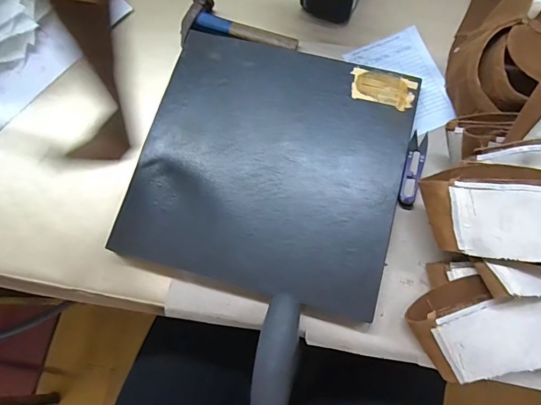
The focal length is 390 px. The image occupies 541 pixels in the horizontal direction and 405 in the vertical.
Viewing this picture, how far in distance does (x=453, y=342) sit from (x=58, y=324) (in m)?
1.04

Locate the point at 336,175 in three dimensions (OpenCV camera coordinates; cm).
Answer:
(7.7, -3.1, 45.3)

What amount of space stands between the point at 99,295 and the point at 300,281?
0.757ft

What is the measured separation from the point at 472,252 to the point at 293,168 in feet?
0.69

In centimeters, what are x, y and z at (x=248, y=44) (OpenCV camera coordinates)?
(-2.9, -20.8, 52.0)

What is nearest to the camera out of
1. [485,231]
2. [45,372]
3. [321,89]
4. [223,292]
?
[485,231]

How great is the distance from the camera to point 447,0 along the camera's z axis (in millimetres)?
549

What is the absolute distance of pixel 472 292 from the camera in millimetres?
399

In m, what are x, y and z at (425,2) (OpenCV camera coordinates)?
(0.221, -0.285, 0.553)

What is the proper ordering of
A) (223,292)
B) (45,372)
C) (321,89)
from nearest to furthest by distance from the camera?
1. (223,292)
2. (321,89)
3. (45,372)

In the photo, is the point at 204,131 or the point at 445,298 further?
the point at 204,131

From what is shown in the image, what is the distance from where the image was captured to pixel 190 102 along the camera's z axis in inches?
19.40

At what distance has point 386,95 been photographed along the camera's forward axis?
479 millimetres

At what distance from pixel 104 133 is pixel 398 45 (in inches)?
15.25

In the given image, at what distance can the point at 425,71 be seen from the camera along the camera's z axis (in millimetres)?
511

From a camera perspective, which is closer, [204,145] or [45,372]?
[204,145]

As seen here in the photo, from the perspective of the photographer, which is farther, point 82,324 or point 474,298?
point 82,324

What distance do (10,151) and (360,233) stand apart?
44.4cm

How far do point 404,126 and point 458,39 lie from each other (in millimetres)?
167

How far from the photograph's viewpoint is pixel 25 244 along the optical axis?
1.572 feet

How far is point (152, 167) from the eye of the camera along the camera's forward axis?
1.534 ft

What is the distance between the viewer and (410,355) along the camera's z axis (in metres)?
0.41

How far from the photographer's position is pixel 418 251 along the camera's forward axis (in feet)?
1.44
